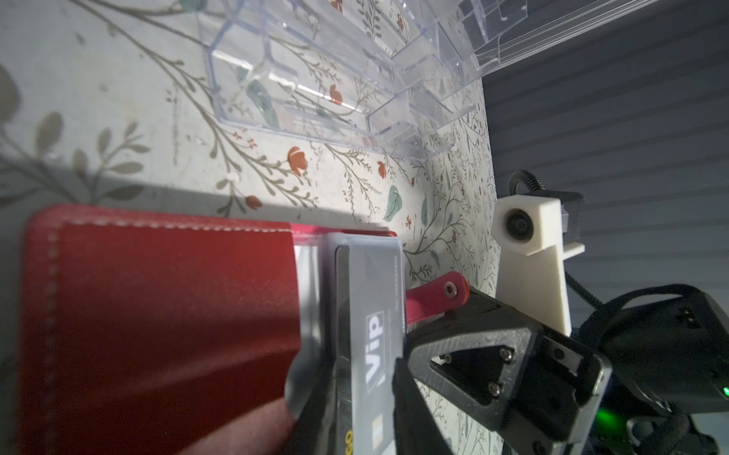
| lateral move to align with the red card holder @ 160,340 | Left by 5 centimetres. |
